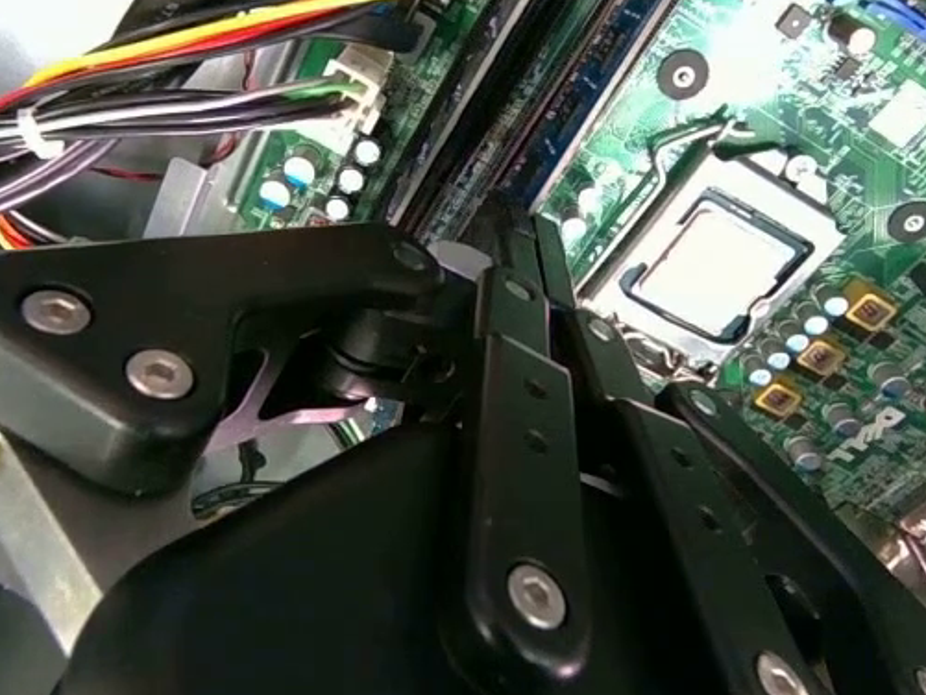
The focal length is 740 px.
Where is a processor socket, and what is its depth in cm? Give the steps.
Location: (731, 239)
Endpoints: (648, 336), (779, 180)
Size in pixels = sqrt((779 - 648)^2 + (336 - 180)^2) = 204 px
Real size ≈ 5.5 cm
Depth = focal length * real size / size in pixels = 740 * 5.5 / 204 = 20.0 cm
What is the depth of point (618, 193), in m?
0.191
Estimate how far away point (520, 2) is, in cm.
15.2
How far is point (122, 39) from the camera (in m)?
0.125
